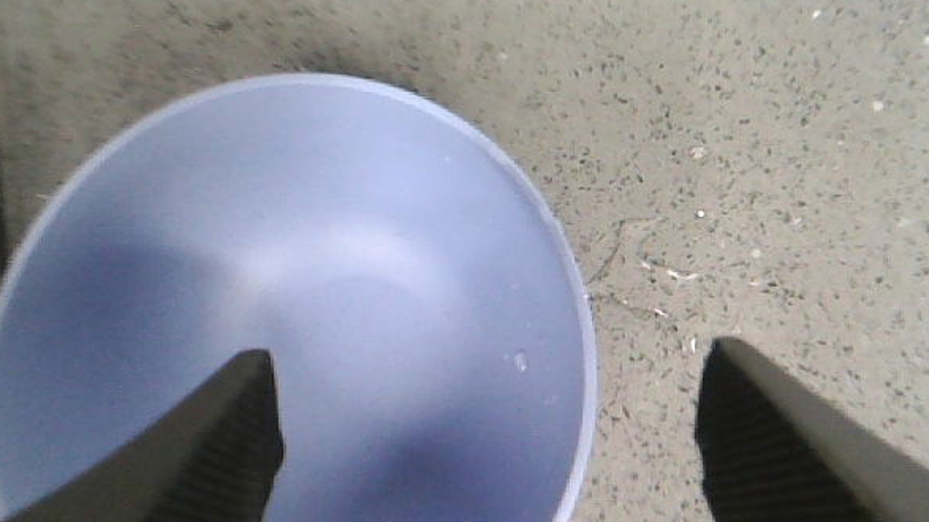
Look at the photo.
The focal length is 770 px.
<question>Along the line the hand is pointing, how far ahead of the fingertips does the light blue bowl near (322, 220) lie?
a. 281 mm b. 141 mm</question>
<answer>b. 141 mm</answer>
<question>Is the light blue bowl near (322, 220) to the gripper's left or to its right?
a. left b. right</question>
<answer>a. left</answer>
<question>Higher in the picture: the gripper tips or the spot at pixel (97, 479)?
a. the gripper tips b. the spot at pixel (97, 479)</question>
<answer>a. the gripper tips</answer>
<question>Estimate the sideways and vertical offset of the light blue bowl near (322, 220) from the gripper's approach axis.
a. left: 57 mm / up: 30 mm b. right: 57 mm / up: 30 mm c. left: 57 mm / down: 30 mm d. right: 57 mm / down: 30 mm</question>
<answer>c. left: 57 mm / down: 30 mm</answer>
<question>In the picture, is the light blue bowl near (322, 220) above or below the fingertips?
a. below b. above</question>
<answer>b. above</answer>
